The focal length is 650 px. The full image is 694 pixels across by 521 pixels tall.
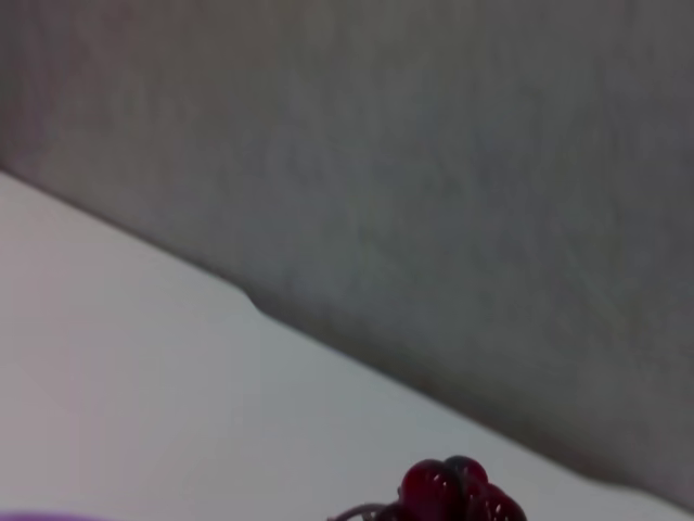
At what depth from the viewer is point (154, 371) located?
1.656 feet

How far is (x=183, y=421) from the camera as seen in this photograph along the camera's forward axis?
459mm

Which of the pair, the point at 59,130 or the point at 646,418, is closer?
the point at 646,418

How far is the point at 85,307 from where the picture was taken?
1.862 feet

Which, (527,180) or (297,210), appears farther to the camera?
(297,210)

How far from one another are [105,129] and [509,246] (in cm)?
45.6

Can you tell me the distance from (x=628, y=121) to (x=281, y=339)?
33.7cm

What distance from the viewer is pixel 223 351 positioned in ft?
1.83

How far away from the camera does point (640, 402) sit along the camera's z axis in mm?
498

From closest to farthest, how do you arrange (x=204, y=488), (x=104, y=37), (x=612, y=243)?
(x=204, y=488)
(x=612, y=243)
(x=104, y=37)

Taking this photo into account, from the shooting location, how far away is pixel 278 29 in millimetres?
578

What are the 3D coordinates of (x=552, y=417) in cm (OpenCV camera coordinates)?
(16.1, 12.6, 53.7)

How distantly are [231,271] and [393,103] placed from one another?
252 mm

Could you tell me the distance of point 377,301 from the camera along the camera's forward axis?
0.59m

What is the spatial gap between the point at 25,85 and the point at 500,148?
1.837ft

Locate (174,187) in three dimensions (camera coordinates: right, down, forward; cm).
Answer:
(-18.8, -7.8, 68.7)

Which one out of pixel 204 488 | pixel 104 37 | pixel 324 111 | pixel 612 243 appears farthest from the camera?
pixel 104 37

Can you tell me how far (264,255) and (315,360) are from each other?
0.13 m

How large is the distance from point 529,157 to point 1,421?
1.319 ft

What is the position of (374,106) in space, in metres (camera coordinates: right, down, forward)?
(0.017, -0.130, 0.550)

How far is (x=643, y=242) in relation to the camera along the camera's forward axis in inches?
18.50

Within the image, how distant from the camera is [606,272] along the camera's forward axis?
1.597 ft
